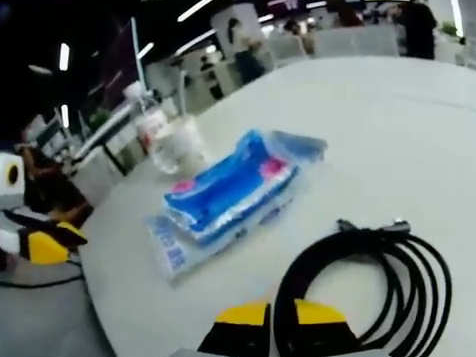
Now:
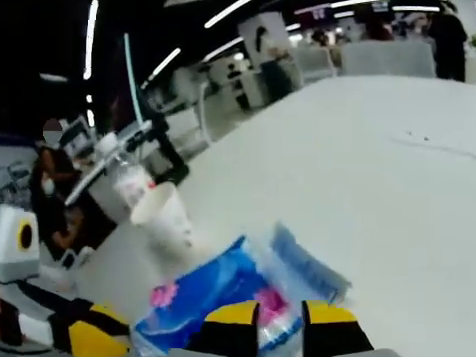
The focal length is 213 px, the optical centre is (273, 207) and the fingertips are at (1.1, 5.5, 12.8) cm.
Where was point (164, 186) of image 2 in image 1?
[180, 119]
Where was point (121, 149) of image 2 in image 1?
[143, 95]
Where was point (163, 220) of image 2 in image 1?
[183, 135]
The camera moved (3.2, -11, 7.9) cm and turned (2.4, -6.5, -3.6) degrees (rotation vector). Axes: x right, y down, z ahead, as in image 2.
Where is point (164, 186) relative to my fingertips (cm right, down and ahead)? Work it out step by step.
In image 1: (180, 119)
Lens distortion: too large to triangulate
Estimated depth ≈ 23.7 cm
Right of the camera ≈ -13.4 cm
Down from the camera ≈ -2.6 cm
From the fingertips = (right, down, depth) - fingertips = (-13.4, -2.6, 23.7) - (1.1, 5.5, 12.8) = (-14.5, -8.1, 10.9) cm
Is that point where the fingertips would close? no
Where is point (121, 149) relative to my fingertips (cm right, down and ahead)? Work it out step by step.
In image 1: (143, 95)
Lens distortion: significant, but it mostly cancels in the depth
With the camera's turn undone = (143, 95) rotated by (-2.4, 6.5, 3.6) degrees = (183, 106)
Disparity in x = 183 - 121 = 62 px
Pixels from centre = 183 - 273 = -90 px
Depth = (focal length × move right - pixels from centre × move ahead) / disparity = (213 × 3.2 - (-90) × 7.9) / 62 = (681.6 - (-711)) / 62 = 1392.6 / 62 = 22.5 cm
Right of the camera ≈ -20.4 cm
Down from the camera ≈ -7.7 cm
From the fingertips = (right, down, depth) - fingertips = (-20.4, -7.7, 22.5) - (1.1, 5.5, 12.8) = (-21.5, -13.2, 9.7) cm
Is that point where the fingertips would close? no
